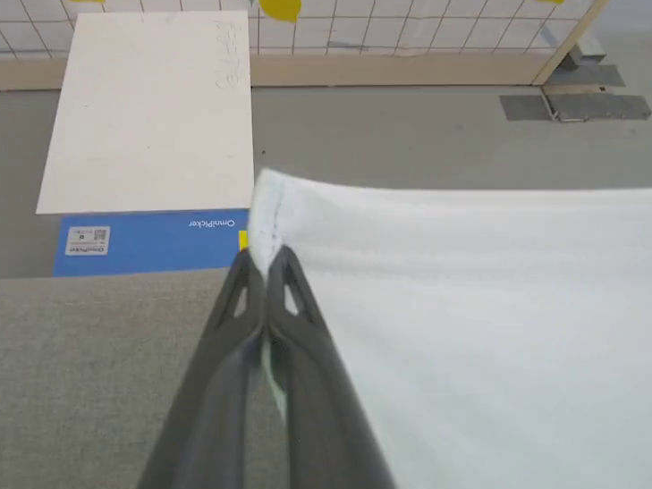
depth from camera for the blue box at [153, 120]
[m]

Approx. 0.47 metres.

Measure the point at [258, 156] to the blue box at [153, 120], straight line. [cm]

Approx. 20 centimetres.

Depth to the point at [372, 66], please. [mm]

Approx. 685 millimetres.

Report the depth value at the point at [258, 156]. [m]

Approx. 0.65 metres.

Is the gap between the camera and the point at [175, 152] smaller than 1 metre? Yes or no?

Yes.

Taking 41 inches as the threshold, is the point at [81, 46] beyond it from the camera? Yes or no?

No.

